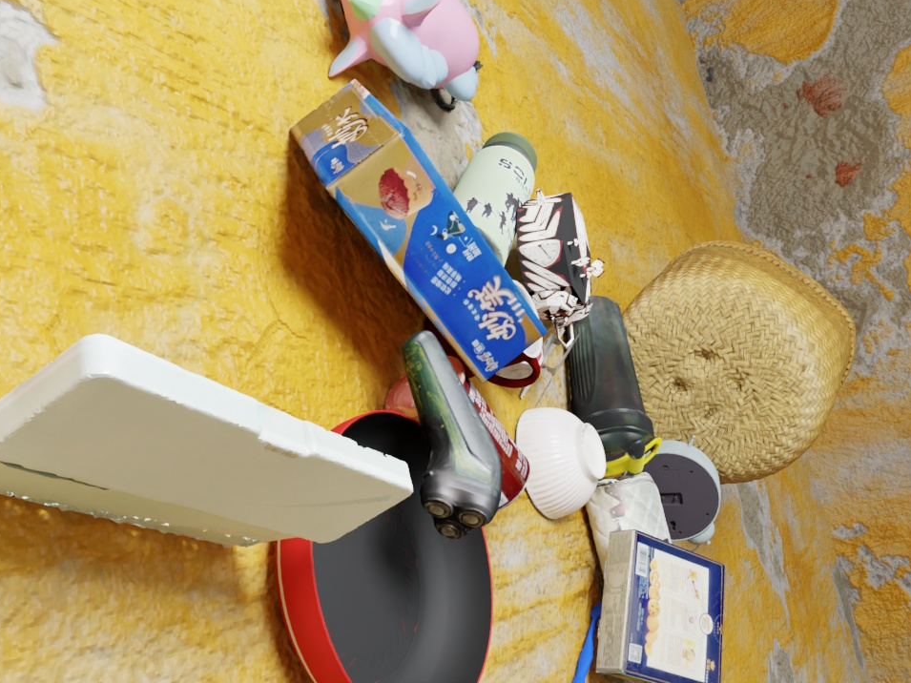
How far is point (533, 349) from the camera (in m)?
0.87
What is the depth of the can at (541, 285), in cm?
98.8
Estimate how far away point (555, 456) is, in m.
0.88
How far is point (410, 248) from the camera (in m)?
0.65
